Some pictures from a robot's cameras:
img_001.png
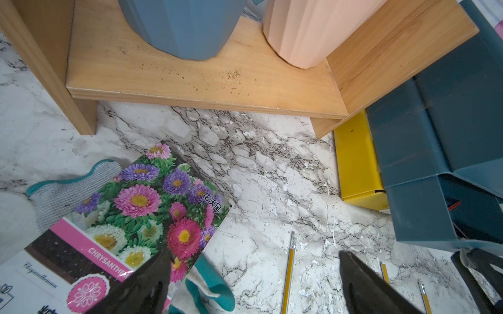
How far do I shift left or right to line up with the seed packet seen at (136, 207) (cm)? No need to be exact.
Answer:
11 left
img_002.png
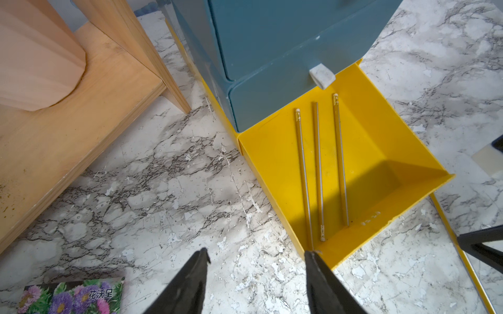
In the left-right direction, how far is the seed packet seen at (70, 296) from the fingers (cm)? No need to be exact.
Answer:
21 left
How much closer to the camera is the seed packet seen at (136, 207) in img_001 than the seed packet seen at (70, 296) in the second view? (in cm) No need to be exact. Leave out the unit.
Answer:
4
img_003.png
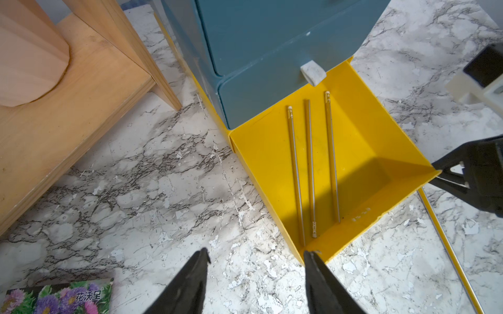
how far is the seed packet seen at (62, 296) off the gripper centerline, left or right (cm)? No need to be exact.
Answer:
22 left
